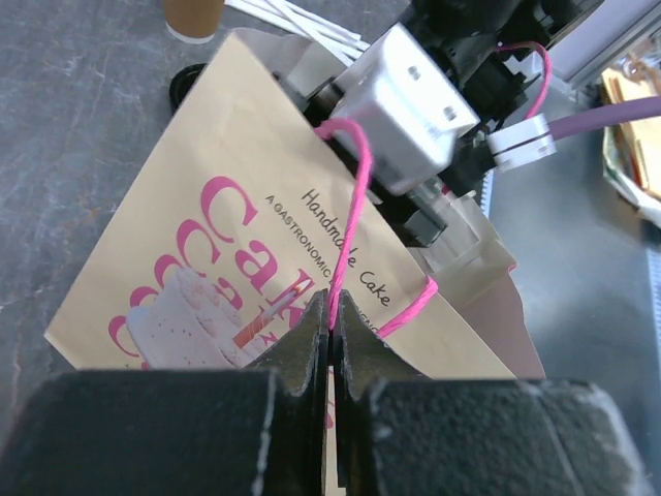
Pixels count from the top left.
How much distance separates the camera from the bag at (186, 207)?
7.3 in

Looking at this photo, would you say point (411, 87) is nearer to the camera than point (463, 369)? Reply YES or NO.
YES

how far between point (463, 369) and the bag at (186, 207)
5.6 in

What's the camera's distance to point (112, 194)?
16.1 in

